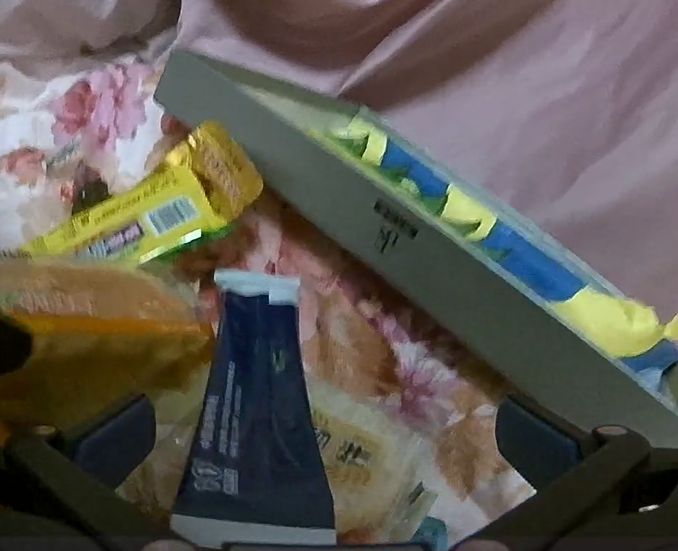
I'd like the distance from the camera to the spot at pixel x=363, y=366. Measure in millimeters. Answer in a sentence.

From the look of it, the spot at pixel x=363, y=366 is 268 millimetres from the camera.

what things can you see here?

a dark blue tube, a long grey box, yellow and orange packets, a clear packet, floral fabric and plain pink fabric

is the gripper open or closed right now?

it's open

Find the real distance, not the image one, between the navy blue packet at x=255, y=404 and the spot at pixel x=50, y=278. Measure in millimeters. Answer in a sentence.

distance from the navy blue packet at x=255, y=404 to the spot at pixel x=50, y=278 is roughly 88 millimetres

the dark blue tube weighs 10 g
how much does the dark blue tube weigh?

10 g

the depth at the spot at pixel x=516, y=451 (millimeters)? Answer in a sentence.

Looking through the camera, the spot at pixel x=516, y=451 is about 113 millimetres away.

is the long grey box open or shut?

the long grey box is open.

